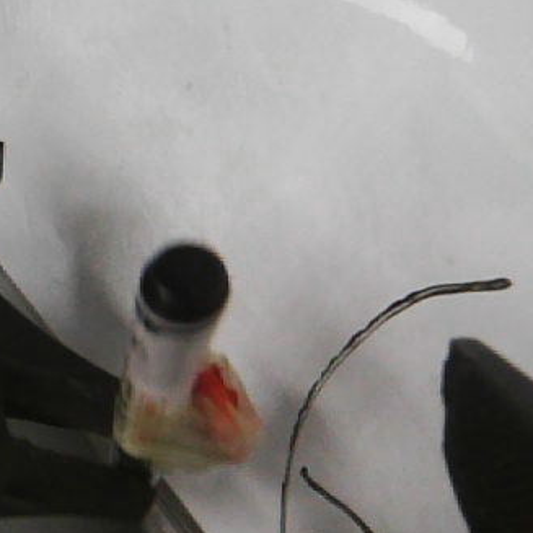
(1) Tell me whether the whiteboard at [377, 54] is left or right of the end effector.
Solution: Right, that's it.
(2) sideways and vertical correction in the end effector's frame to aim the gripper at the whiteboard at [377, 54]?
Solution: Shift 0.044m to the right and 0.027m up.
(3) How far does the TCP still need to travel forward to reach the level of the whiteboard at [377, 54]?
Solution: That'd be 0.124m.
